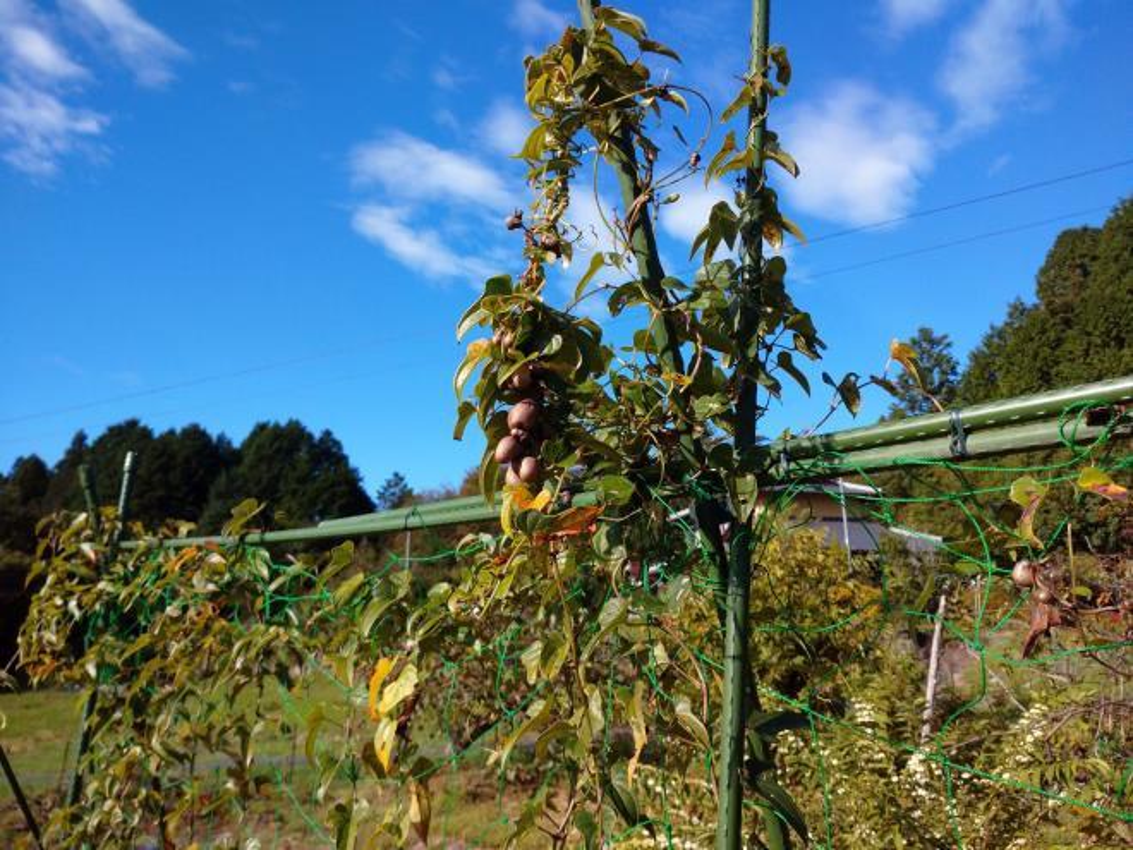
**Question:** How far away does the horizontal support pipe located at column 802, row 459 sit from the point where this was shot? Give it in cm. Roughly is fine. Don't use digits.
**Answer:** one hundred two centimetres

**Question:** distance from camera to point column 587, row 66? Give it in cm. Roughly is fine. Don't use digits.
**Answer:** one hundred ten centimetres

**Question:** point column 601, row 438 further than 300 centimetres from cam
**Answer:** nope

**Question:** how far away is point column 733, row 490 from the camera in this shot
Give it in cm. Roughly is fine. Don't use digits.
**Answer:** one hundred centimetres

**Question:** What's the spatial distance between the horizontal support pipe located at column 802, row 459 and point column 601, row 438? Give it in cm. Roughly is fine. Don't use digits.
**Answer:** nineteen centimetres

